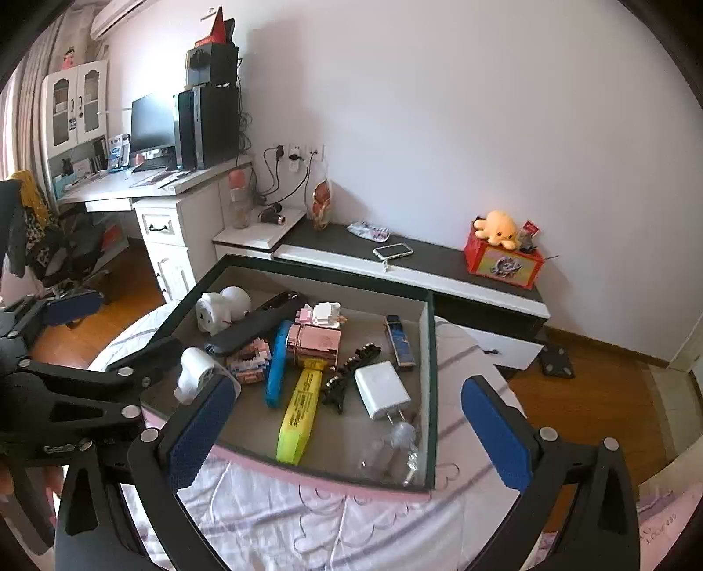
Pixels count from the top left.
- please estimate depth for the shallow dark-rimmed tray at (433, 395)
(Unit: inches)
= 8.5
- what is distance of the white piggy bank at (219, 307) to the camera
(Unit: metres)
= 0.273
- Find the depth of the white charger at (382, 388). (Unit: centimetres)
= 24.6
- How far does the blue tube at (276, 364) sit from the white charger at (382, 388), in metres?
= 0.104
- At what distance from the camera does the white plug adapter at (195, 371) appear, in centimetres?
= 20.6
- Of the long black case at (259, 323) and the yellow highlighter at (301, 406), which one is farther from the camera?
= long black case
